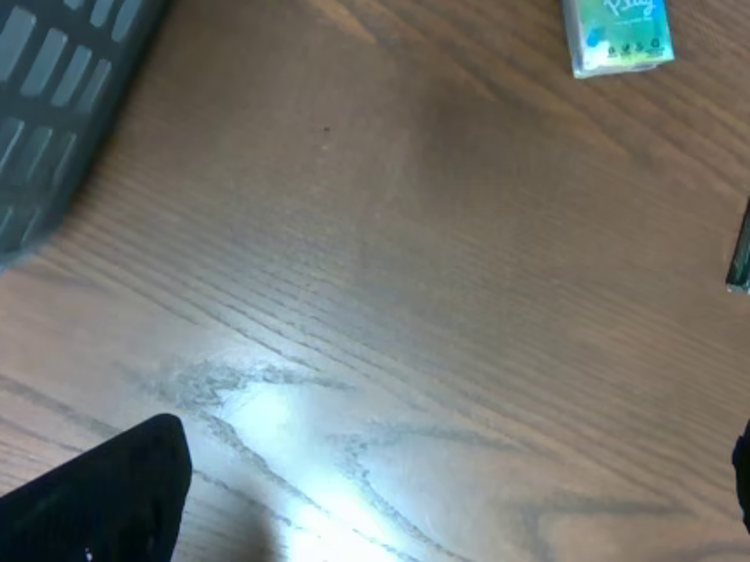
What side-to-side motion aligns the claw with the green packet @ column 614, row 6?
right: 83 mm

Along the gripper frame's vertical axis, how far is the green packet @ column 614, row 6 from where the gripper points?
up: 57 mm

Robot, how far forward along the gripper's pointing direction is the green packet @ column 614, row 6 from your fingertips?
approximately 252 mm

